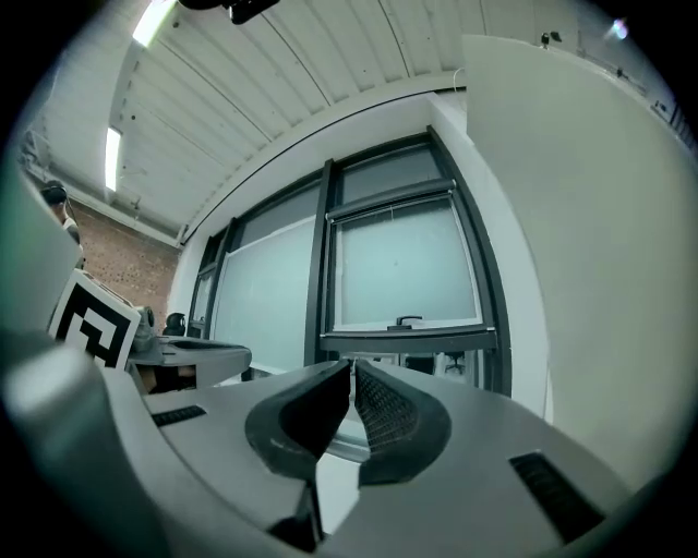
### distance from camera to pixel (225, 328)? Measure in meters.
1.49 meters.

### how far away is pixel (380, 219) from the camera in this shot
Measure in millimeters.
1037 millimeters.

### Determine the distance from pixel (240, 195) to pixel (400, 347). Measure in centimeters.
239 centimeters.

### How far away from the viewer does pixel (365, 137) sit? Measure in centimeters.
116 centimeters.

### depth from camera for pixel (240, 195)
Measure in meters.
1.75 meters.

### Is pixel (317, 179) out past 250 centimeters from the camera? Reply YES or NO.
NO.

